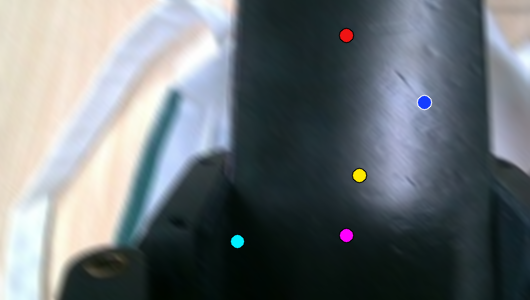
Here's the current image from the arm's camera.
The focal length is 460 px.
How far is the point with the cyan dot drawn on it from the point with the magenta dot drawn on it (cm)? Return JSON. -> {"answer_cm": 2.1}
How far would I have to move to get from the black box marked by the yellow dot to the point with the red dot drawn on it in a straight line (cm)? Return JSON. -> {"answer_cm": 2.8}
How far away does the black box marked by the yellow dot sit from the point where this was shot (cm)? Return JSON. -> {"answer_cm": 8.8}
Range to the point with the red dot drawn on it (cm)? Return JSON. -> {"answer_cm": 9.3}
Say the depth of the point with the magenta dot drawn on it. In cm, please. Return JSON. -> {"answer_cm": 8.6}
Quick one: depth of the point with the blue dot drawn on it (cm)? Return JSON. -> {"answer_cm": 8.8}
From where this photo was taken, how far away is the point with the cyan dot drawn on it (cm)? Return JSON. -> {"answer_cm": 8.9}
